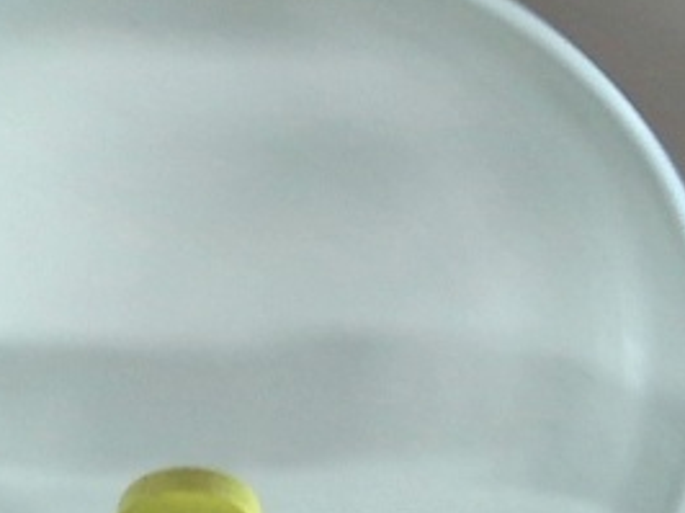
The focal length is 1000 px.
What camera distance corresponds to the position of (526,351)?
0.212 meters

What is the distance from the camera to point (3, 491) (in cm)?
21.7

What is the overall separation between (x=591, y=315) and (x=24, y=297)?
0.114 m

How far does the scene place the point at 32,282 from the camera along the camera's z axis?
7.77 inches

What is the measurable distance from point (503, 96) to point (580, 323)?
52 millimetres

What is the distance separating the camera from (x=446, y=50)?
0.587 ft

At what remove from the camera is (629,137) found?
0.173 m

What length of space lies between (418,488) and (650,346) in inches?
2.39

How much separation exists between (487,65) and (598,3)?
0.027 metres

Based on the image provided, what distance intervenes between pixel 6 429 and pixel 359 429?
76mm

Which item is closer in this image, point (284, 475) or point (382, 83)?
point (382, 83)

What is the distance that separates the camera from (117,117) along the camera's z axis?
0.605 feet

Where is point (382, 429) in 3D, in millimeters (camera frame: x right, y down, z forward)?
(8, 37, 219)

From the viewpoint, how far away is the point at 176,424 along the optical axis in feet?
0.702

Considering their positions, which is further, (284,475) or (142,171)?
(284,475)

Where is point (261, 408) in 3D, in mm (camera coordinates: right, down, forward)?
(-18, 33, 214)

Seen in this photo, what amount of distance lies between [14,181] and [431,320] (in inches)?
3.48

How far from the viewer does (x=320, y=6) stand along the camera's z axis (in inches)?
6.88

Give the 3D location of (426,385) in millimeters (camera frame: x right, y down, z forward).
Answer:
(17, 27, 215)

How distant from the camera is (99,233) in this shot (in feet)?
0.638
